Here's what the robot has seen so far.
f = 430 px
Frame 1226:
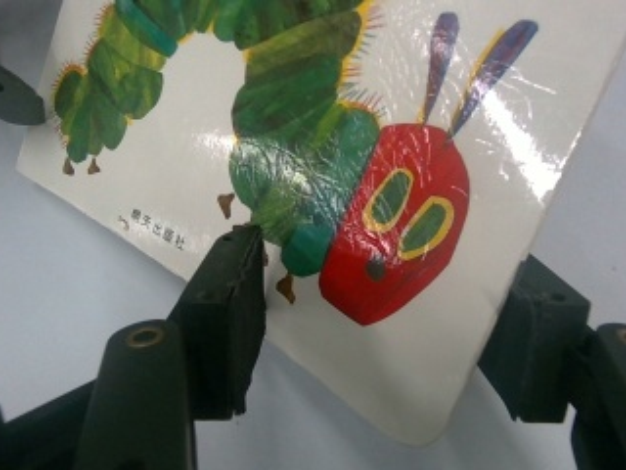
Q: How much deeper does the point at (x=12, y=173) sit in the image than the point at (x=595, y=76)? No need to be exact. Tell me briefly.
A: Roughly 119 mm.
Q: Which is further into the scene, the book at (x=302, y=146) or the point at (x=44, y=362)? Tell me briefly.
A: The point at (x=44, y=362) is more distant.
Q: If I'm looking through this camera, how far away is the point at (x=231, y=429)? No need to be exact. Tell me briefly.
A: 126 mm or so.
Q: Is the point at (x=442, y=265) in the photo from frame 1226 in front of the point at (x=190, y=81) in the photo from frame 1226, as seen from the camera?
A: Yes.
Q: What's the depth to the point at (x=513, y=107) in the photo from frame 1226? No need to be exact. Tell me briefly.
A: Somewhere near 74 mm.
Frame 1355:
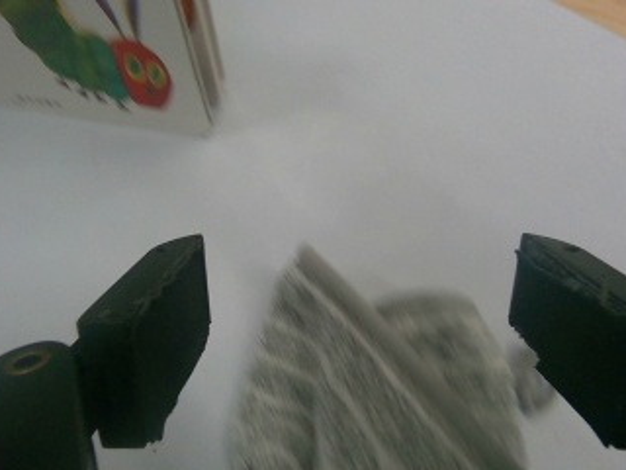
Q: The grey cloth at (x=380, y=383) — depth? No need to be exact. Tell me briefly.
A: Depth: 173 mm.
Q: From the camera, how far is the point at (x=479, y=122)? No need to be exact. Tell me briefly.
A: I'd estimate 245 mm.
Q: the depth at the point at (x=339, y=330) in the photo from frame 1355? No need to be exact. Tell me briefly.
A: It's 184 mm away.
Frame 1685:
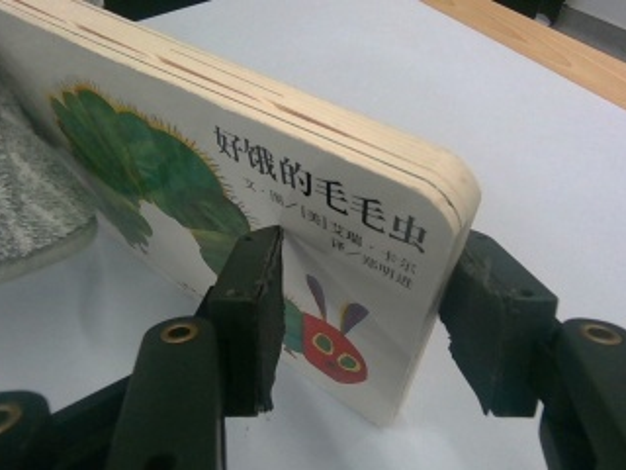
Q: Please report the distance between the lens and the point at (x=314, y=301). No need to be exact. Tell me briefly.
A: 121 mm from the camera.
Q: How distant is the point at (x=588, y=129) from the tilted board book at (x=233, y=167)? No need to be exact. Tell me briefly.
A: Approximately 269 mm.
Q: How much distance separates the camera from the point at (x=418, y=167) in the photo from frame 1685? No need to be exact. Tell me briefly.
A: About 71 mm from the camera.
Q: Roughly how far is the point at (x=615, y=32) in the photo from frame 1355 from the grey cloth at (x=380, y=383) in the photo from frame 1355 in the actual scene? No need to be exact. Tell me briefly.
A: Somewhere around 321 mm.
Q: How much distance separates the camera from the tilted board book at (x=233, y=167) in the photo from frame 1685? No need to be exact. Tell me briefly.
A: The tilted board book at (x=233, y=167) in the photo from frame 1685 sits about 94 mm away.
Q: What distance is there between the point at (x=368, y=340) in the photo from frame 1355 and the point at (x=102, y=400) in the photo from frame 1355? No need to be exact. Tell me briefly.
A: That's roughly 130 mm.
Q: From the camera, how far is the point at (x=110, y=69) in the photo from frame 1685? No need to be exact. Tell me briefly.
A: It's 97 mm away.
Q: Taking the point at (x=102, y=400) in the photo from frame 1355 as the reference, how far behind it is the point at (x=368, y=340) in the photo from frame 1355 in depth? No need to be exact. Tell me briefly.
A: Around 115 mm deeper.
